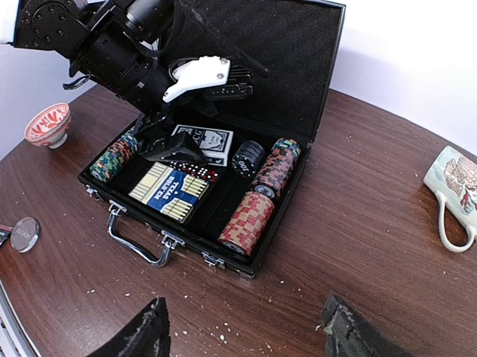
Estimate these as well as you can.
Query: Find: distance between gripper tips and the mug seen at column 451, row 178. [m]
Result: 0.353
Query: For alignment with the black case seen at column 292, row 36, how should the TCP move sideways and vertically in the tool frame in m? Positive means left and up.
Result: -0.067, 0.141
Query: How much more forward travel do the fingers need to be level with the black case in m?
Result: 0.299
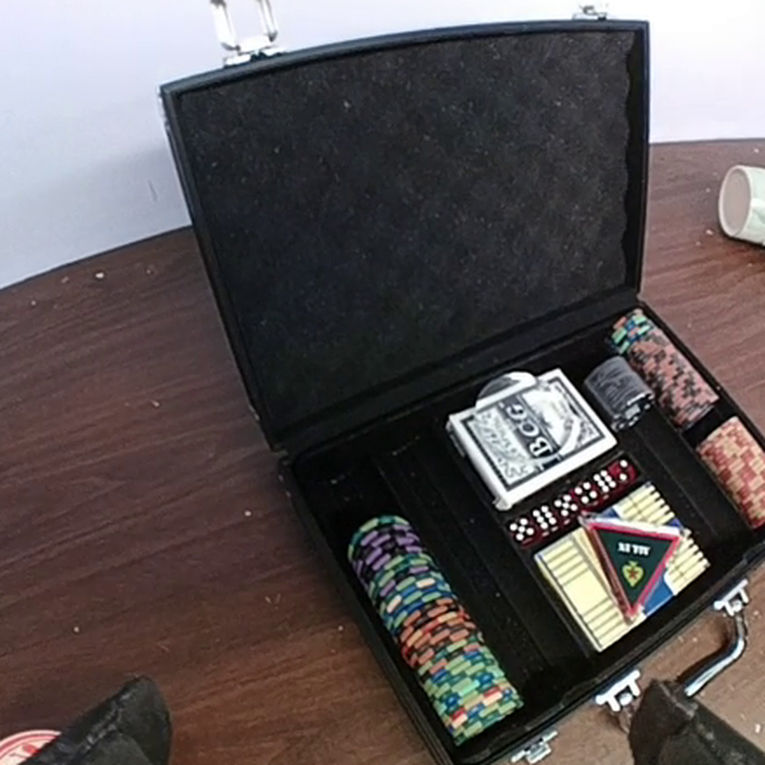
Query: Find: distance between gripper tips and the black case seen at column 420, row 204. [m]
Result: 0.269
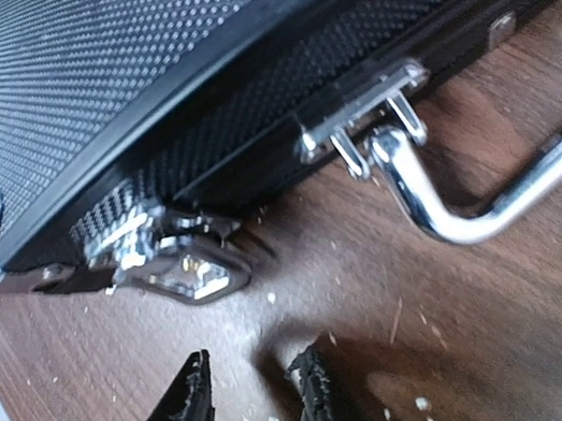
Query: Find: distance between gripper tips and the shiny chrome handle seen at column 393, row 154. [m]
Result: 0.068
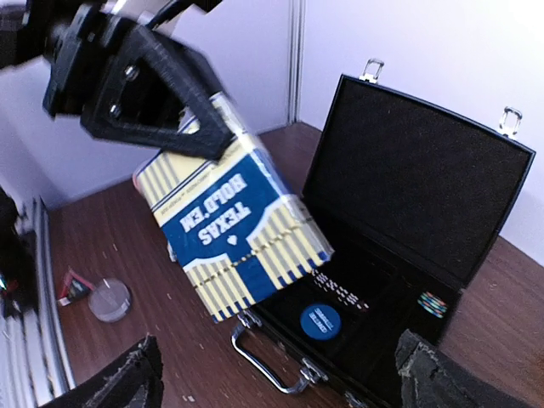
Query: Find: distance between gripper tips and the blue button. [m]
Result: 0.250
